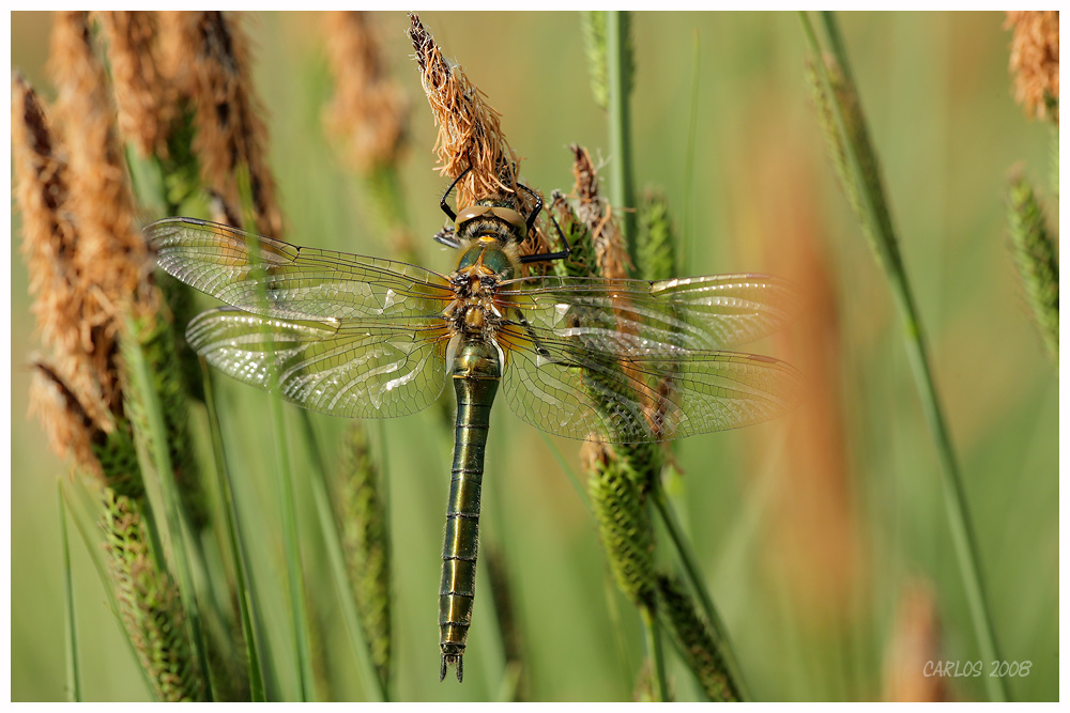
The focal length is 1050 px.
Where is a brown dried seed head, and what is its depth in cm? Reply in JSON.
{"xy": [97, 204], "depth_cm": 10.5}
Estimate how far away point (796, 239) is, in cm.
14.9
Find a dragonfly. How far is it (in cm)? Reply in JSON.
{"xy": [482, 345], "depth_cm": 12.4}
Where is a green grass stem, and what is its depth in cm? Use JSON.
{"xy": [913, 322], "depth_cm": 11.3}
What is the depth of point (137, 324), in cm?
10.5
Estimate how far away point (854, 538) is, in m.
0.151
